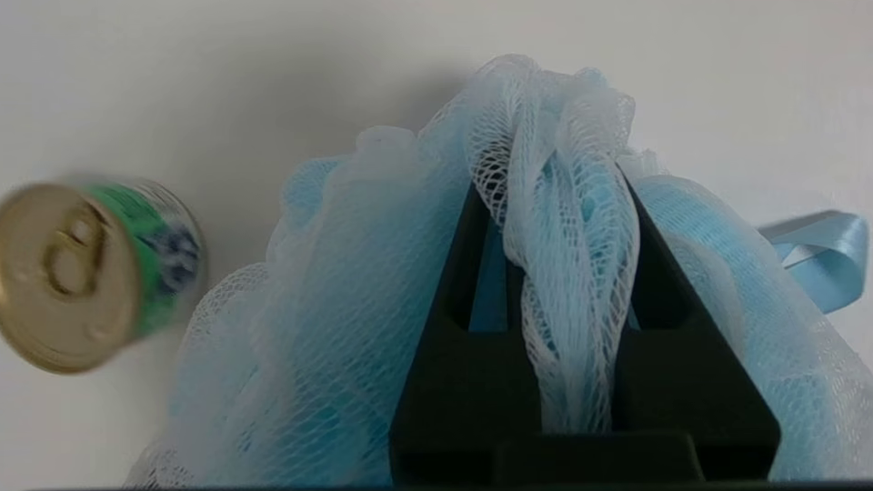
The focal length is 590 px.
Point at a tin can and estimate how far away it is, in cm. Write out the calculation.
Location: (89, 274)
Opposite edges: (39, 183), (137, 340)
Size in the image = sqrt((137 - 39)^2 + (340 - 183)^2) = 185 px
Real size: about 6.4 cm
Depth = focal length * real size / size in the image = 590 * 6.4 / 185 = 20.4 cm
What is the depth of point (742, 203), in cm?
17.8
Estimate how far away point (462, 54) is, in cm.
19.7
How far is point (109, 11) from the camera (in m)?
0.234
